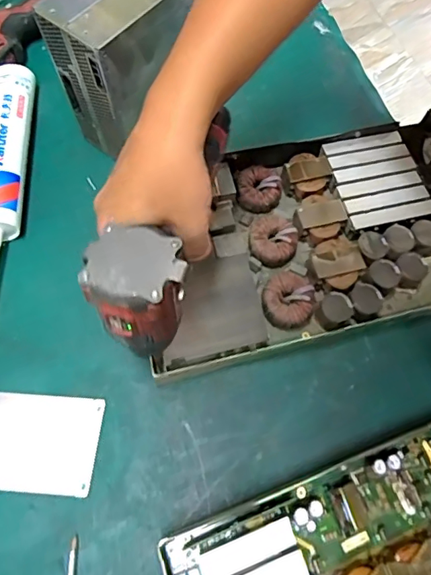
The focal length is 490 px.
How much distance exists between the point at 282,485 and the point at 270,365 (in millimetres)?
95

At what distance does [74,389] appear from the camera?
0.491 metres

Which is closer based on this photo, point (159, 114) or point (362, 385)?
point (159, 114)

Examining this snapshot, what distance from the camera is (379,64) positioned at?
5.184 feet

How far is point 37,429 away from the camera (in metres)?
0.481

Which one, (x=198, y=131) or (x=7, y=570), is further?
(x=7, y=570)

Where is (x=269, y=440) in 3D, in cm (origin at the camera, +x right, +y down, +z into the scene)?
(5.0, 12.2, 48.0)

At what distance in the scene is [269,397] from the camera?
494 millimetres

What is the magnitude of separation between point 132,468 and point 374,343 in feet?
0.808

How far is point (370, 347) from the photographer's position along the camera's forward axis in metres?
0.506

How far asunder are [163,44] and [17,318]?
0.989 feet

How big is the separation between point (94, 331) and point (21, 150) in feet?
0.699

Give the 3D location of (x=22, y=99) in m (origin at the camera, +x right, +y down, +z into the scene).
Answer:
(-0.228, -0.224, 0.547)

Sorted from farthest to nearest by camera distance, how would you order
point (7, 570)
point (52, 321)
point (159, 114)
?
point (52, 321), point (7, 570), point (159, 114)

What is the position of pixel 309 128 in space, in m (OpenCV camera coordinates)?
(0.126, -0.211, 0.608)

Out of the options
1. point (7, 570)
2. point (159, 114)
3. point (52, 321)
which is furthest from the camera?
point (52, 321)

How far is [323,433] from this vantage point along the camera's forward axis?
1.576 feet

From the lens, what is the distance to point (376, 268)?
494 mm

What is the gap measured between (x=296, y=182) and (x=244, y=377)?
0.205 metres

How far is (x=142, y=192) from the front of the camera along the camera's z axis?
320 millimetres

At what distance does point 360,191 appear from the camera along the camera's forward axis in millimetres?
520

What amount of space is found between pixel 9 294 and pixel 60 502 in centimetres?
18.6

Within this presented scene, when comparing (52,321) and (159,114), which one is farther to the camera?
(52,321)
